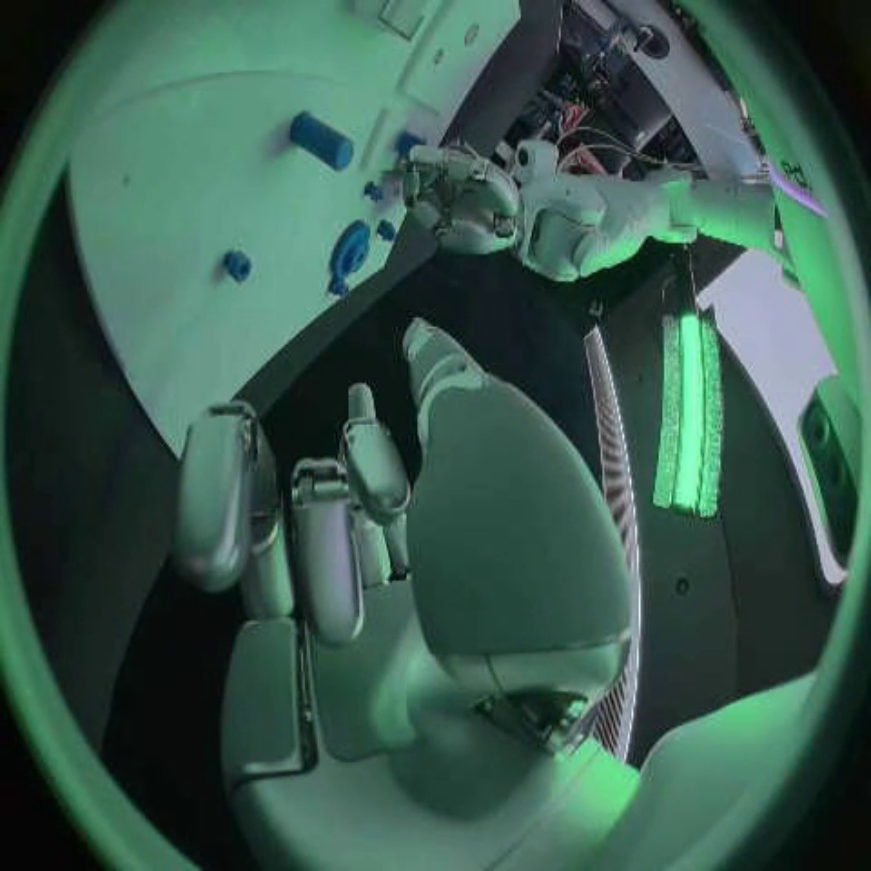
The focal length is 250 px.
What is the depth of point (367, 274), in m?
0.36
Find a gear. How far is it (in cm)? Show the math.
Location: (347, 249)
Opposite edges: (330, 291), (364, 223)
Size in pixels = sqrt((364 - 330)^2 + (291 - 223)^2) = 76 px
Actual size ≈ 7.8 cm
Distance = focal length * actual size / size in pixels = 250 * 7.8 / 76 = 25.7 cm
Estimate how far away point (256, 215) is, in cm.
10.3
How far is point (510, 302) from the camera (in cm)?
161.9
